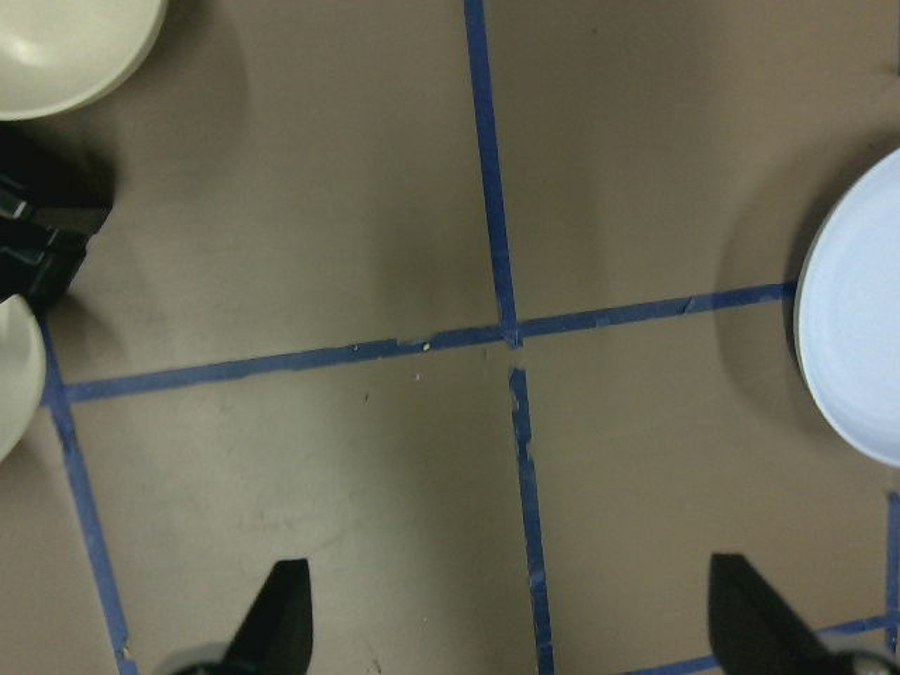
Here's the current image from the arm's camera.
> How far apart are the jaw tips and the plate near (848, 291)?
1) 62.0 cm
2) 110.9 cm
3) 34.7 cm
4) 19.4 cm
3
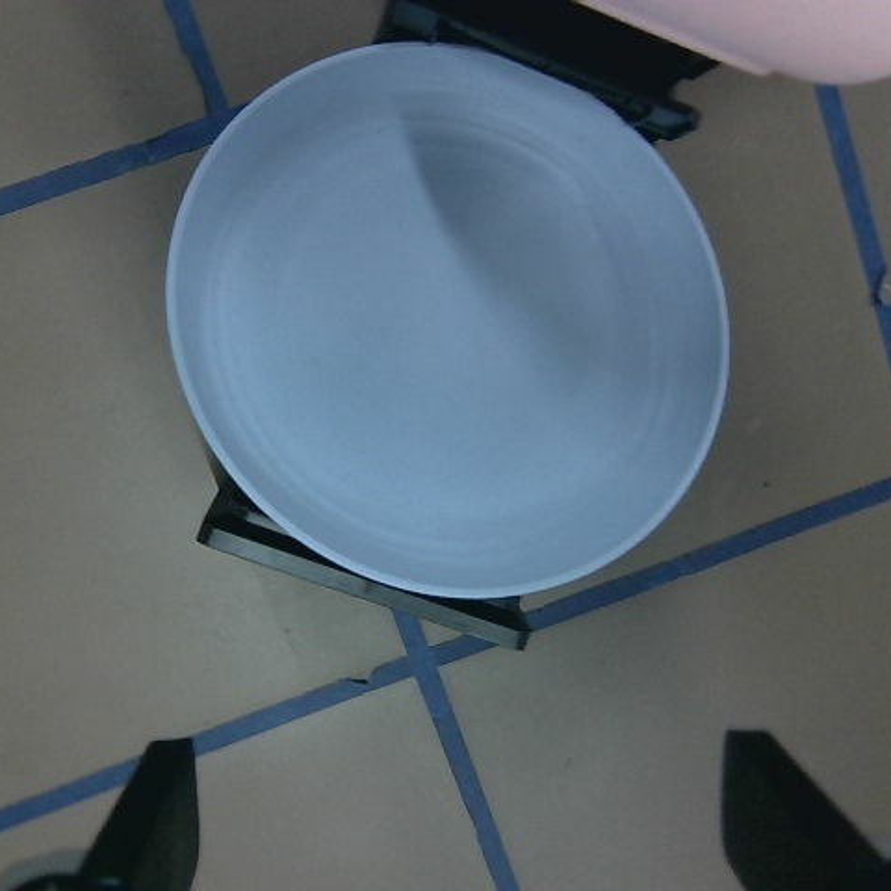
> How far apart are the jaw tips and the plate near (448, 314)?
1) 20.6 cm
2) 44.3 cm
1
